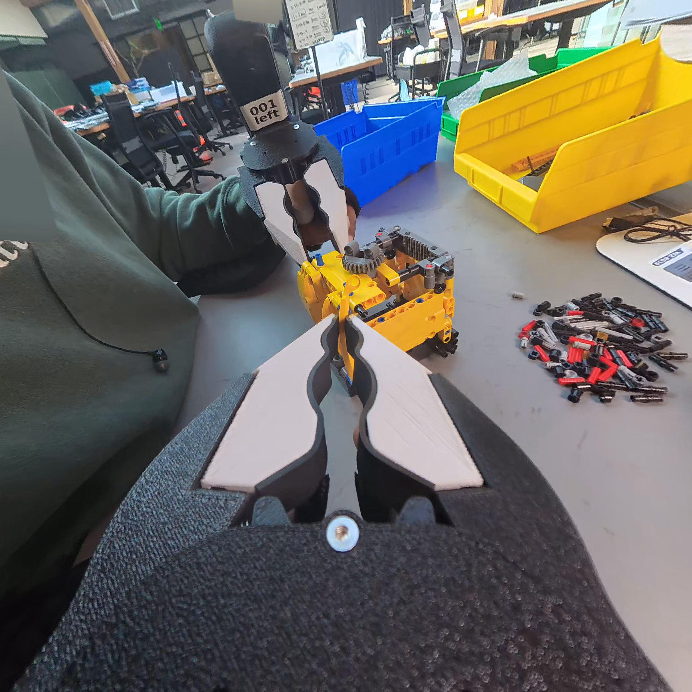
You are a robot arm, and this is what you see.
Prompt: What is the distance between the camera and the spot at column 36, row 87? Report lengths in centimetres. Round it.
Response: approx. 430 centimetres

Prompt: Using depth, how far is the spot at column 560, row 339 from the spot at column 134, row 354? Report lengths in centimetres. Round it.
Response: approx. 37 centimetres

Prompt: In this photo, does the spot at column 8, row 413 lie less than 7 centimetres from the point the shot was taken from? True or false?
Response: false

